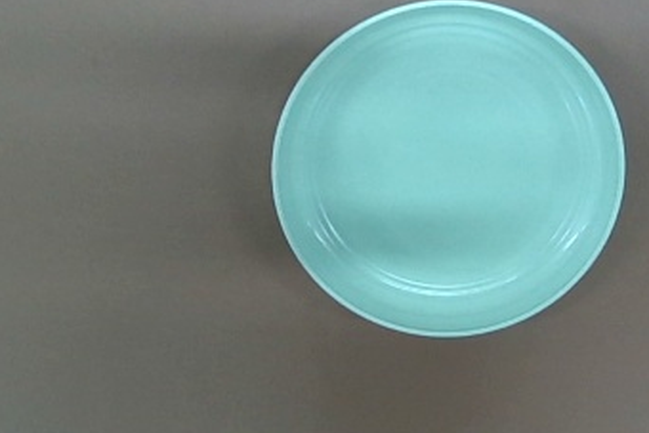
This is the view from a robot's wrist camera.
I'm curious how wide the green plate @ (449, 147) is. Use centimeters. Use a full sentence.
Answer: Edge to edge, the green plate @ (449, 147) spans 19.7 cm.
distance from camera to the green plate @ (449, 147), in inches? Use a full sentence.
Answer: The green plate @ (449, 147) has a depth from the camera of 17.0 in.
